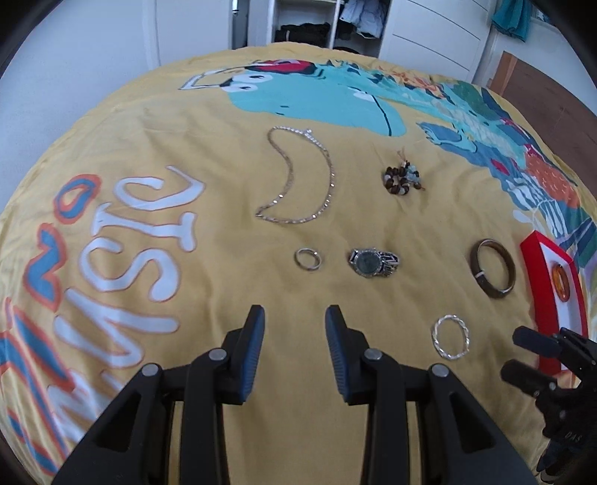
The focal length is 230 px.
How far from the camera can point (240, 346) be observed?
8.2 cm

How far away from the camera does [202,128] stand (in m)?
0.26

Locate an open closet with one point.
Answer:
[317,26]

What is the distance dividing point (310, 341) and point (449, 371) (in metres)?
0.10

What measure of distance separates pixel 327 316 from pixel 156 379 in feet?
0.26

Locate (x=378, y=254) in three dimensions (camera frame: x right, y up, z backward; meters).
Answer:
(0.070, -0.003, -0.183)

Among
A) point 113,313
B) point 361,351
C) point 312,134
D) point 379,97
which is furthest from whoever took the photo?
point 379,97

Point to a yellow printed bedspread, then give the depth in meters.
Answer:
[209,149], 0.235 meters

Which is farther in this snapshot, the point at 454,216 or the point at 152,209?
the point at 454,216

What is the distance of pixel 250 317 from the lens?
10.0cm

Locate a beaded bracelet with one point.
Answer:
(401, 179)

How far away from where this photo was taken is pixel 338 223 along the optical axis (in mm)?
199

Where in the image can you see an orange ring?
(562, 281)

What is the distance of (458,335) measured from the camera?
149 mm

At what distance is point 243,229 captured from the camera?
0.18 metres

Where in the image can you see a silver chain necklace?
(328, 164)

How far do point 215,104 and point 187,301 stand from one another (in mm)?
325

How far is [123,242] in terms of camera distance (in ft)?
0.52

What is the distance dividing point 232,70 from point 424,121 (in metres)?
0.49

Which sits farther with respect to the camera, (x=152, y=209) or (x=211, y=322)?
(x=152, y=209)

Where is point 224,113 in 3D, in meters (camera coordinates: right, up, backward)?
(-0.105, 0.206, -0.285)

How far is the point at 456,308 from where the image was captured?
16.3 centimetres

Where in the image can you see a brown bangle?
[492,269]
